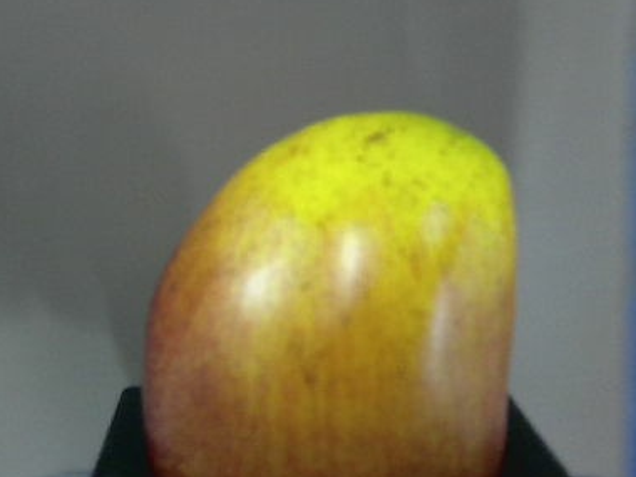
<question>Estimate how far from the lens the spot at 302,315 is.
Options: 12.0 cm | 6.0 cm</question>
<answer>12.0 cm</answer>
<question>Check whether the distance from the camera to the spot at 420,414 is below 30 cm.
Options: Yes | No</question>
<answer>Yes</answer>
<question>Given the spot at 114,476 and the spot at 569,370, return the one closer to the camera.
Options: the spot at 569,370 | the spot at 114,476</question>
<answer>the spot at 114,476</answer>
<question>checking depth order, the spot at 600,402 or the spot at 194,405 nearer the camera?
Options: the spot at 194,405 | the spot at 600,402</question>
<answer>the spot at 194,405</answer>
